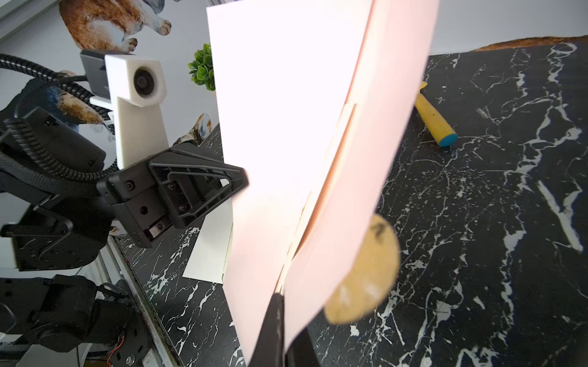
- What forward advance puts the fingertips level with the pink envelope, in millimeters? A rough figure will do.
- approximately 82 mm
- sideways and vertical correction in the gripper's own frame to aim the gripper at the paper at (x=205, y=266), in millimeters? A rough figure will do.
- left: 157 mm / down: 220 mm
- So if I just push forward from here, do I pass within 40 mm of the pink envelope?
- nope
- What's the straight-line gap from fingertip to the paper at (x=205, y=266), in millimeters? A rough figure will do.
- approximately 352 mm
